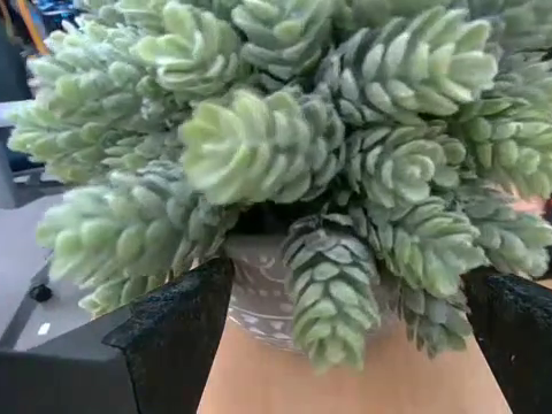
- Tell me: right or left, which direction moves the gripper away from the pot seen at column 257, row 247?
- Right
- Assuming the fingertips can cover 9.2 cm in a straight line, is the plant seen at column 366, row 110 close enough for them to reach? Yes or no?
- Yes
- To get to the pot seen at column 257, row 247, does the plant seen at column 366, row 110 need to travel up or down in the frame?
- Down
